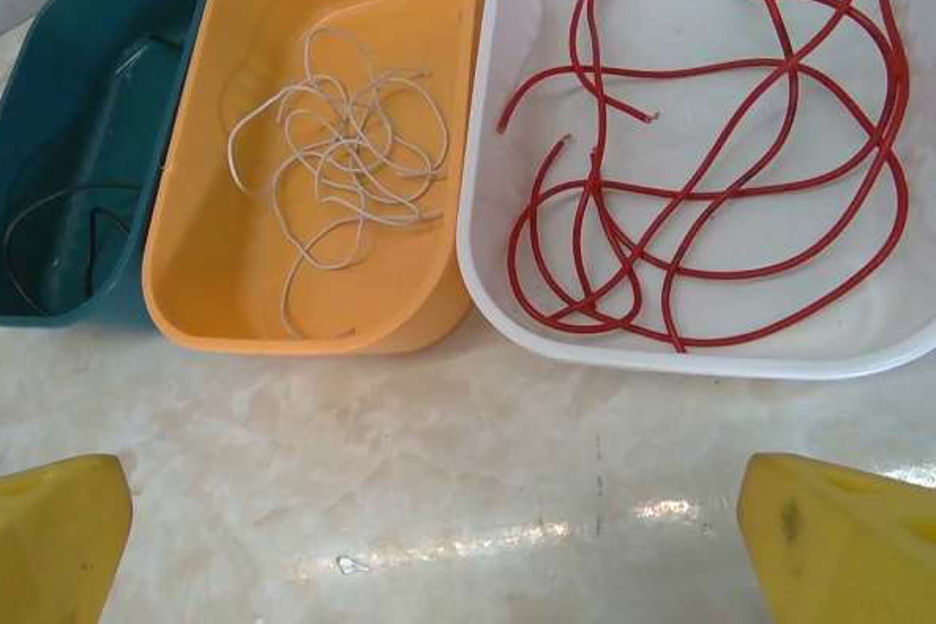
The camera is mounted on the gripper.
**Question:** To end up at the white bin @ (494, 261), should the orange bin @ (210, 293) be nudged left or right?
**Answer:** right

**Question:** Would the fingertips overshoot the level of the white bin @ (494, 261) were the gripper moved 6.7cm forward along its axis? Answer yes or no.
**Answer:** no

